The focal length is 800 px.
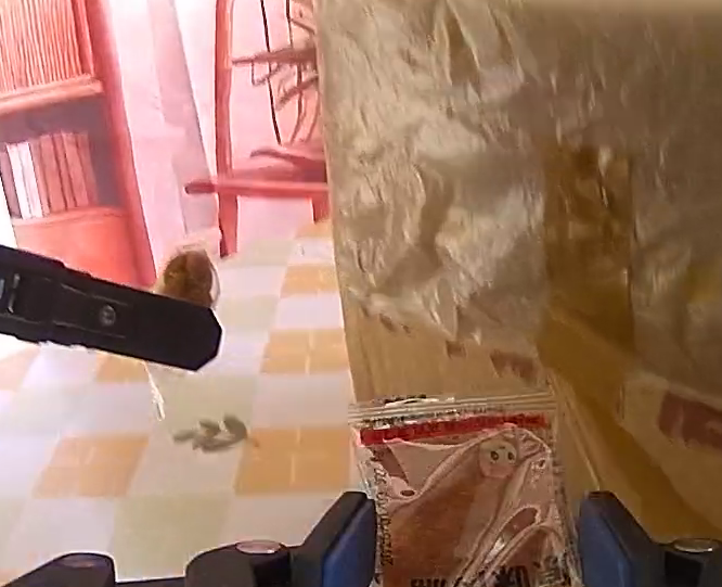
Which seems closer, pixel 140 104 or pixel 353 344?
pixel 353 344

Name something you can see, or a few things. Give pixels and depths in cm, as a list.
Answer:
- red-striped packet (466, 520): 14.3 cm

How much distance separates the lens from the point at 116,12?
3.006 ft

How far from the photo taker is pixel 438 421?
0.15m

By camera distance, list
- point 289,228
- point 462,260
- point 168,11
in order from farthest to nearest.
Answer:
point 289,228 > point 168,11 > point 462,260

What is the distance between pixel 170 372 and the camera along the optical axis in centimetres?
48.2

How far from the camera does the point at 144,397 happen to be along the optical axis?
45.8 centimetres

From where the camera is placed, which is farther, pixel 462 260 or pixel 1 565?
pixel 1 565

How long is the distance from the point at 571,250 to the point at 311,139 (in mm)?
784

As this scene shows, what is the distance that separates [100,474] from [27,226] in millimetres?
748

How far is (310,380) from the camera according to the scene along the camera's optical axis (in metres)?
0.45

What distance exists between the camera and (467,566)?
0.454 ft

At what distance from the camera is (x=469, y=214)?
0.25 m

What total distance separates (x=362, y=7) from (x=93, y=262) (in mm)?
878

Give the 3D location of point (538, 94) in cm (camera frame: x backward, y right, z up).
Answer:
(-21.1, 4.7, 5.4)

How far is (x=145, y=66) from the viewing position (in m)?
0.94

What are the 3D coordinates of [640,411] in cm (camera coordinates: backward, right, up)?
(-22.2, 8.0, -3.4)

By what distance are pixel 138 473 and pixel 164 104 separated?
672 millimetres
